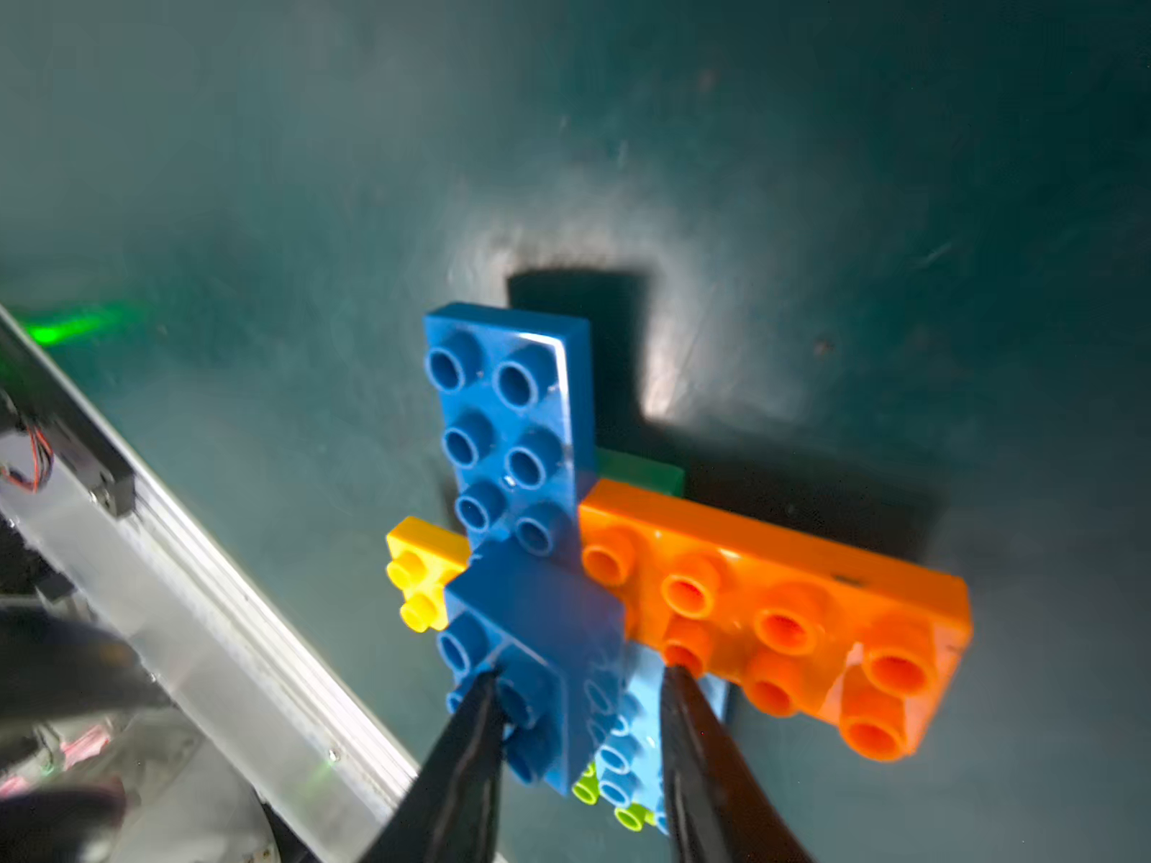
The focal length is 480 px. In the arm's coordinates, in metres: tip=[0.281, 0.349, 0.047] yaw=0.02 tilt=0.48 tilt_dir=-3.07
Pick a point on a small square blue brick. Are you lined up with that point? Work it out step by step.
Small square blue brick: at (629, 753)
Spot straight below the gripper: (564, 703)
Offset right in the image: about 0.009 m
Offset up in the image: about -0.031 m
Image right, in the arm's axes = (cos(yaw), sin(yaw)) = (cos(0.02), sin(0.02)) = (1.000, 0.020)
Image up, in the arm's axes = (-sin(yaw), cos(yaw)) = (-0.020, 1.000)
Move = offset right * image right + offset up * image up = 0.009 * (1.000, 0.020) + (-0.031) * (-0.020, 1.000) = (0.010, -0.031) m
New position = tip + move = (0.281, 0.349) + (0.010, -0.031) = (0.291, 0.318) m
Length of the move = sqrt(0.010^2 + (-0.031)^2) = 0.033 m
Lined up (within 0.02 m)? 0.033 >= 0.02, so no
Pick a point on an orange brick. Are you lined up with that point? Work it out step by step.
Orange brick: at (835, 627)
Spot straight below the gripper: (564, 703)
Offset right in the image: about 0.041 m
Offset up in the image: about 0.025 m
Image right, in the arm's axes = (cos(yaw), sin(yaw)) = (cos(0.02), sin(0.02)) = (1.000, 0.020)
Image up, in the arm's axes = (-sin(yaw), cos(yaw)) = (-0.020, 1.000)
Move = offset right * image right + offset up * image up = 0.041 * (1.000, 0.020) + 0.025 * (-0.020, 1.000) = (0.041, 0.026) m
New position = tip + move = (0.281, 0.349) + (0.041, 0.026) = (0.322, 0.375) m
Length of the move = sqrt(0.041^2 + 0.026^2) = 0.049 m
Lined up (within 0.02 m)? 0.049 >= 0.02, so no
